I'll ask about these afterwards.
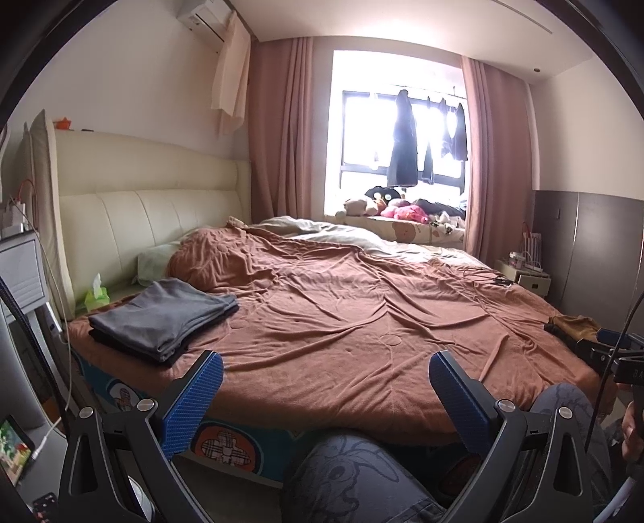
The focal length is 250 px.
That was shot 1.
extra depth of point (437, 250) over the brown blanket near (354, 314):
1.11 m
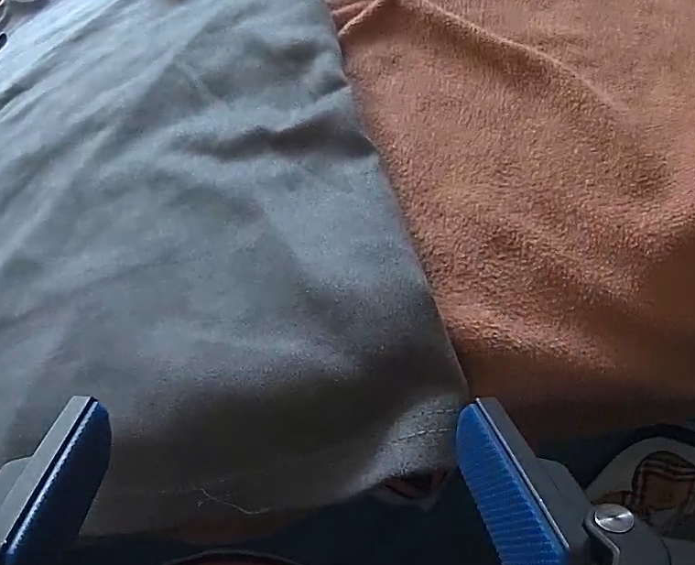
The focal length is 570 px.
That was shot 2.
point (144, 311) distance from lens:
0.21 m
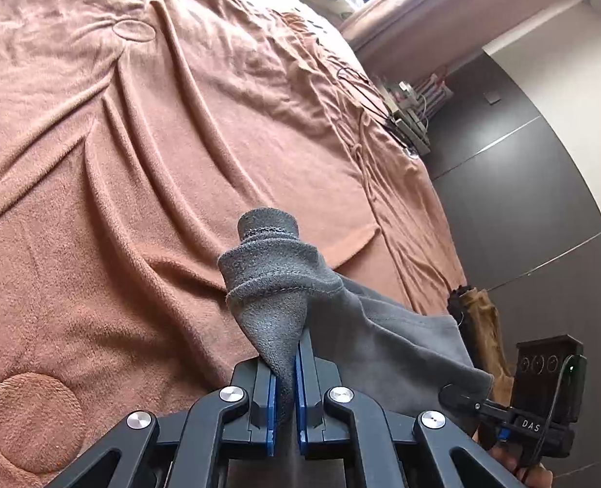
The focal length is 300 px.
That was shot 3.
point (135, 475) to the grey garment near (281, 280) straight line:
0.09 m
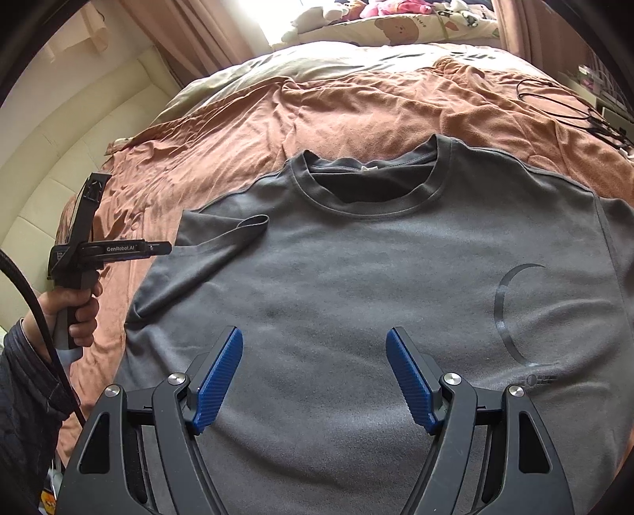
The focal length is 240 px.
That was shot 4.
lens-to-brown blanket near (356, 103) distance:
0.42 m
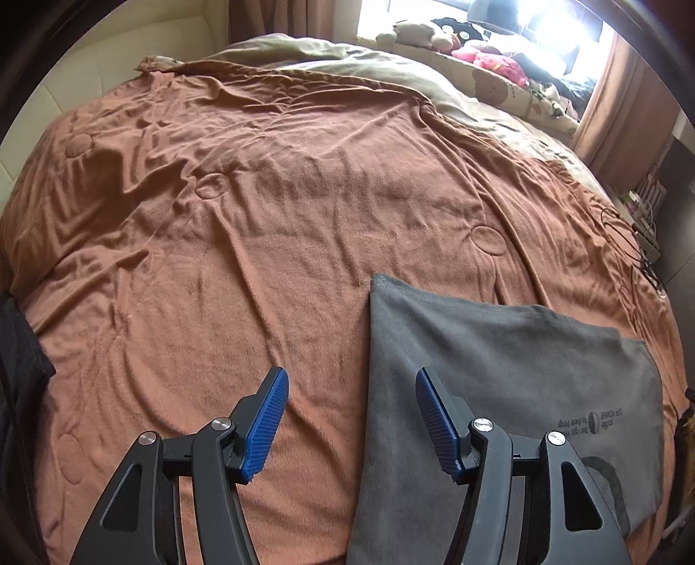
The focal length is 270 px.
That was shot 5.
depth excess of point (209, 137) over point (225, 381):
0.18 m
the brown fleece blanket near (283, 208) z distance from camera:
0.33 m
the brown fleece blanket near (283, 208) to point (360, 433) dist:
0.28 m
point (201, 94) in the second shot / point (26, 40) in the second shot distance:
0.36 m
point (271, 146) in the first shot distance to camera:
1.91 m
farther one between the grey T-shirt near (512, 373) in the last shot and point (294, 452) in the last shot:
the grey T-shirt near (512, 373) in the last shot
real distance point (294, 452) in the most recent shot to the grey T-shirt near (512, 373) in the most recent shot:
0.23 m
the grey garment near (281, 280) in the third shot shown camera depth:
0.13 m
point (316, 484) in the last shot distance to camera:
0.18 m
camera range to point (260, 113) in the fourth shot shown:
0.57 m
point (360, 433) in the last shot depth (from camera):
0.21 m
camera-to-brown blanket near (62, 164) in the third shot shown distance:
0.16 m
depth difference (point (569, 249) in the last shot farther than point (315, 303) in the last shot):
0.09 m
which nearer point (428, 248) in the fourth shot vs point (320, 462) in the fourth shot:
point (320, 462) in the fourth shot
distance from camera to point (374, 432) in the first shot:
0.38 m
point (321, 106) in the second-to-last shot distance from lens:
0.48 m
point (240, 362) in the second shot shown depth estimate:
0.18 m
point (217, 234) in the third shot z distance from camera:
0.24 m
